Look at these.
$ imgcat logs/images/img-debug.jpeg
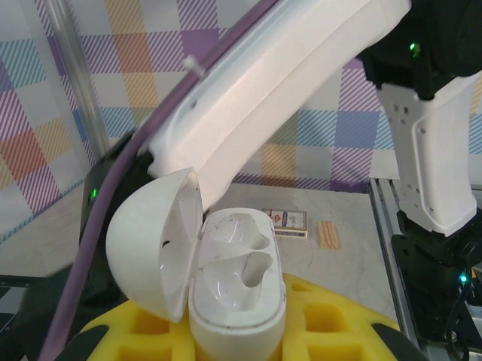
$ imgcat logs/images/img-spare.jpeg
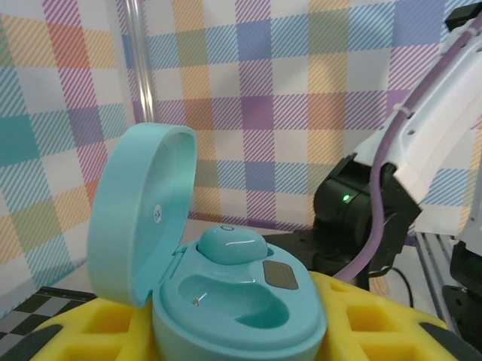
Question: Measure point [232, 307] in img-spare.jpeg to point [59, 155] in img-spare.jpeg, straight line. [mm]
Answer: 702 millimeters

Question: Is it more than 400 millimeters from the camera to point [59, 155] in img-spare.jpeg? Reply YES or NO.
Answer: YES

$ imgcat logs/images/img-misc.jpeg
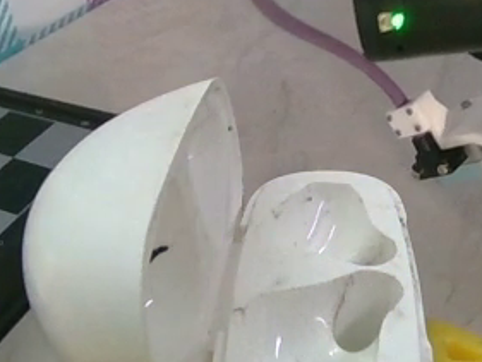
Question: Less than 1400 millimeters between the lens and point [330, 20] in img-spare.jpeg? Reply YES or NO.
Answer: YES

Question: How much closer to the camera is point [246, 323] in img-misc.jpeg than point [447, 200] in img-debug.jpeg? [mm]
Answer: 242 millimeters

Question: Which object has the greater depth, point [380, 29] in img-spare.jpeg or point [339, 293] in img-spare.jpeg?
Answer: point [380, 29] in img-spare.jpeg

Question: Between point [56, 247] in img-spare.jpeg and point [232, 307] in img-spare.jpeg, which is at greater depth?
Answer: point [56, 247] in img-spare.jpeg

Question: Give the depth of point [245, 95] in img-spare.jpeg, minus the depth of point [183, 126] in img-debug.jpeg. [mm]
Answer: 622 millimeters

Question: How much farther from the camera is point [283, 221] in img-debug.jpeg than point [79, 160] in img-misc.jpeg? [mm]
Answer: 487 millimeters

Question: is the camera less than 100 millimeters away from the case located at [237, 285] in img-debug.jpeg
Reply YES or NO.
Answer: YES

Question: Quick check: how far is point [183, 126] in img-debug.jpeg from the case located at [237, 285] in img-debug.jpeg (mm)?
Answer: 114 millimeters

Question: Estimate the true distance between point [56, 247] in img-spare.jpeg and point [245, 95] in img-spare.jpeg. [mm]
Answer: 580 millimeters

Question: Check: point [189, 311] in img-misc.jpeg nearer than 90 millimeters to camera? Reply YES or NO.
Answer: YES

